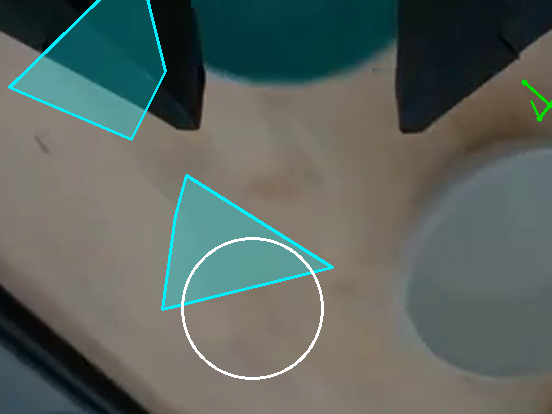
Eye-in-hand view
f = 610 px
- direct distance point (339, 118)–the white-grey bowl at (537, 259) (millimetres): 183
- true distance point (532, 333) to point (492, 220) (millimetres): 86
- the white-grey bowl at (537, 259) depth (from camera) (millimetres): 423
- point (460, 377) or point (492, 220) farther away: point (460, 377)
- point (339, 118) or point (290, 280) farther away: point (290, 280)
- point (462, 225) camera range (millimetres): 403
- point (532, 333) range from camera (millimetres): 409
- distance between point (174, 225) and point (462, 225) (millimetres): 189
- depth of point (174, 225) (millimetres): 412
